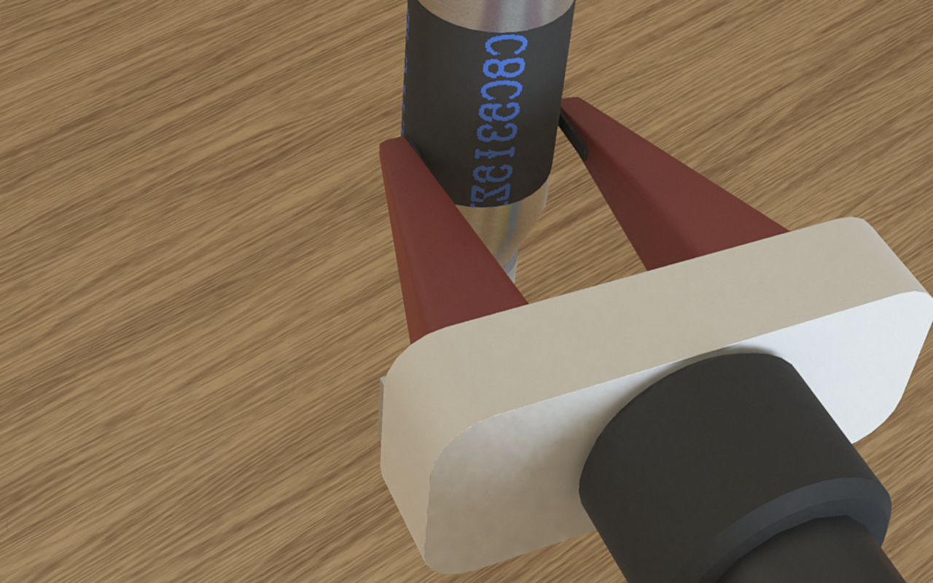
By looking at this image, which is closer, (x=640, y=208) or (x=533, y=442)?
(x=533, y=442)

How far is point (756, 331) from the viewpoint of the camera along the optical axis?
0.350 meters

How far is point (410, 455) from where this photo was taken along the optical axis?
344mm

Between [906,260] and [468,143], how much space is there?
0.520m

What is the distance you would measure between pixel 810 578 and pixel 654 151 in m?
0.142

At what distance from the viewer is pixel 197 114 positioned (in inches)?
37.71

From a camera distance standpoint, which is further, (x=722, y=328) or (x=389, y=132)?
(x=389, y=132)

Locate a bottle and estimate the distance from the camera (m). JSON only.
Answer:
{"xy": [488, 107], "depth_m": 0.405}

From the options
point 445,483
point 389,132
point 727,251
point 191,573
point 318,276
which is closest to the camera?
point 445,483

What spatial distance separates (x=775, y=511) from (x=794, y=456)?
13 mm

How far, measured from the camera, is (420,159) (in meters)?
0.419

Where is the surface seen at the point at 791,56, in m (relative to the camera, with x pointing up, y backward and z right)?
(0.146, -0.997, 0.203)

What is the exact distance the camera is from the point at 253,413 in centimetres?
80.1

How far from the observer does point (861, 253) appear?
1.213 ft

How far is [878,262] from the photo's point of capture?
1.209ft

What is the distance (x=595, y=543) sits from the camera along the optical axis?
748 millimetres

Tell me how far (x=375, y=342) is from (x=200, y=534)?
14.3 centimetres

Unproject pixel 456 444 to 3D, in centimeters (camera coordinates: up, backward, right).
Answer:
(-3.2, -33.0, -0.2)
